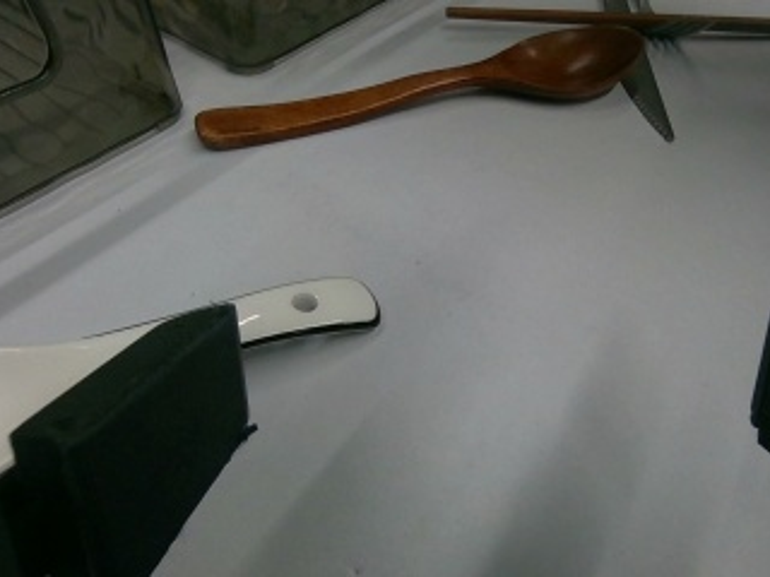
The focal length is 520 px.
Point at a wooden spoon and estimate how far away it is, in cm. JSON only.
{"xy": [566, 66], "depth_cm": 21.1}
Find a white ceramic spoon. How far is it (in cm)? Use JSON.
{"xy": [3, 381], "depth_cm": 11.2}
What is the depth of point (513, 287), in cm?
15.6
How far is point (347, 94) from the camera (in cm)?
19.2
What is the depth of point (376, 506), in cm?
11.5
